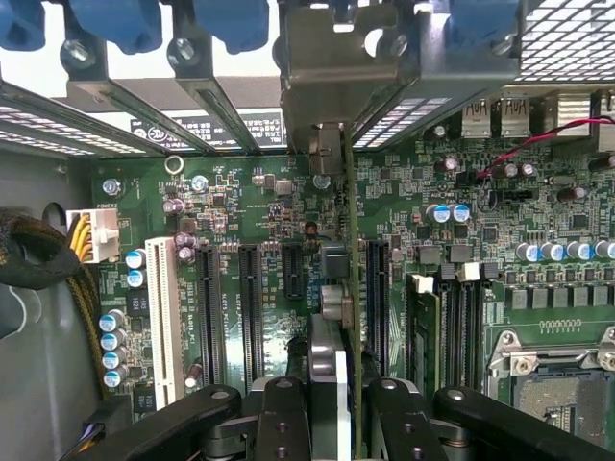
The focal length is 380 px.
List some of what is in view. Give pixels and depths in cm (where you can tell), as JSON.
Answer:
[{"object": "gpu", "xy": [330, 336]}, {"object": "motherboard", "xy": [231, 206], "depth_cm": 18.1}]

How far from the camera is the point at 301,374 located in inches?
4.71

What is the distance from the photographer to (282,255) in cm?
18.4

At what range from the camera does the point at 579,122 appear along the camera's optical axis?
0.429 feet

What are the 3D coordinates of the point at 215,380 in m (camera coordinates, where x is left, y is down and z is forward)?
(0.045, 0.072, 0.185)

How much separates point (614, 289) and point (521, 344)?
52 millimetres

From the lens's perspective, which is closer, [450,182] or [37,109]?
[37,109]

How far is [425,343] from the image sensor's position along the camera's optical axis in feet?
0.565

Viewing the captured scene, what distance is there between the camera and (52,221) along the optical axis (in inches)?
6.40

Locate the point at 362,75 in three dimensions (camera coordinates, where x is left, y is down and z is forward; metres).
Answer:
(-0.011, -0.032, 0.076)

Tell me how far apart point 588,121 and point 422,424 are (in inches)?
4.62

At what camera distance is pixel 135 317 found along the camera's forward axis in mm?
182

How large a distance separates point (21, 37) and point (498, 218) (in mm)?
190

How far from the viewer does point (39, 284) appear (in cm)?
12.7

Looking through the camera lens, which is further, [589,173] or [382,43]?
[589,173]

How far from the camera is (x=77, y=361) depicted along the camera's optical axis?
0.172 meters

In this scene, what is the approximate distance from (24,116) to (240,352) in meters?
0.133
